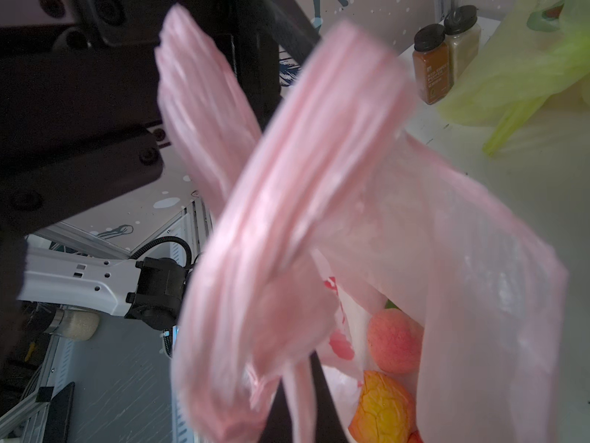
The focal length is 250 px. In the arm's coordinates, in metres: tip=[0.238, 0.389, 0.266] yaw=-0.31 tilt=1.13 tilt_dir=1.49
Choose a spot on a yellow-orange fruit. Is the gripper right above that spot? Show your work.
Yellow-orange fruit: at (383, 420)
Where the gripper would land: (385, 388)
Error right in the picture ≈ -0.005 m
Error up in the picture ≈ -0.021 m
Picture right, in the arm's axes = (cos(yaw), sin(yaw)) = (cos(-0.31), sin(-0.31)) = (0.952, -0.305)
Picture up, in the arm's axes = (-sin(yaw), cos(yaw)) = (0.305, 0.952)
Move = error right × picture right + error up × picture up = -0.005 × (0.952, -0.305) + (-0.021) × (0.305, 0.952) = (-0.011, -0.018) m
Goal = tip + move = (0.238, 0.389) + (-0.011, -0.018) = (0.227, 0.371) m
Distance to move = √((-0.011)² + (-0.018)²) = 0.021 m
Lined up (within 0.02 m)? 0.021 ≥ 0.02, so no
